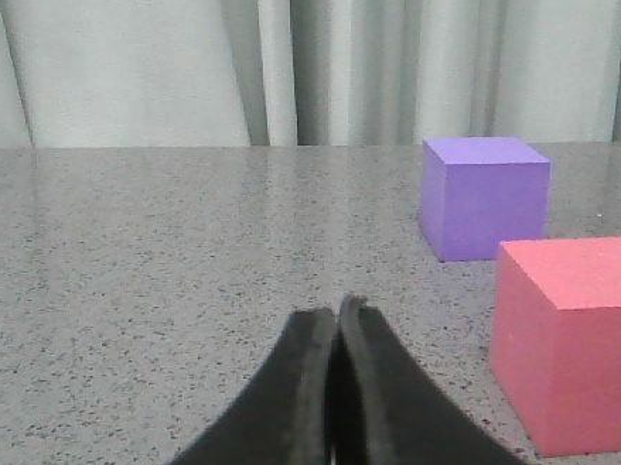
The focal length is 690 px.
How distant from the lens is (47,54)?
24.56 inches

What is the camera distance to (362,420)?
0.282 feet

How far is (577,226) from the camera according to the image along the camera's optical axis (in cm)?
45.5

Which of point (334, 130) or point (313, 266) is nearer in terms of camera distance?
point (313, 266)

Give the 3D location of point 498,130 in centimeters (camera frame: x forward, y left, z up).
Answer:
(69.4, -19.1, 10.3)

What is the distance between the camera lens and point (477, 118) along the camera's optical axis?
0.678 m

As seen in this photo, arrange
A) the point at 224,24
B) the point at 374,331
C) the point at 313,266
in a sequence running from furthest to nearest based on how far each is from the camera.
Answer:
the point at 224,24 → the point at 313,266 → the point at 374,331

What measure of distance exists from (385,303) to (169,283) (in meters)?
0.117

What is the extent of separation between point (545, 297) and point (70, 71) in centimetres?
51.9

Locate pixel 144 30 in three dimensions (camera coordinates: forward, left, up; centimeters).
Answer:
(61.4, 14.7, 18.0)

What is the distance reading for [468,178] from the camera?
1.264ft

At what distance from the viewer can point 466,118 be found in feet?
2.158

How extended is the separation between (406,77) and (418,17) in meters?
0.057

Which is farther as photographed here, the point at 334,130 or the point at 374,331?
the point at 334,130

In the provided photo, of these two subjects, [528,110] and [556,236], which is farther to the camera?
[528,110]

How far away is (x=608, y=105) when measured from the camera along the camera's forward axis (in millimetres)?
653

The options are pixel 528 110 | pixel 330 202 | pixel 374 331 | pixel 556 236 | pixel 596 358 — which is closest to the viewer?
pixel 374 331

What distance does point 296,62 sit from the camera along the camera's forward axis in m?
0.648

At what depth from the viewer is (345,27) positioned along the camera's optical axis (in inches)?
24.35

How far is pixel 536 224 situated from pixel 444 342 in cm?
11.8

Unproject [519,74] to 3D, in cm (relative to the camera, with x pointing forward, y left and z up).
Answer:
(66.0, -20.3, 15.3)

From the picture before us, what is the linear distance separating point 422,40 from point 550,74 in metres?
0.128

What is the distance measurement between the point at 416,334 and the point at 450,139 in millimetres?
156
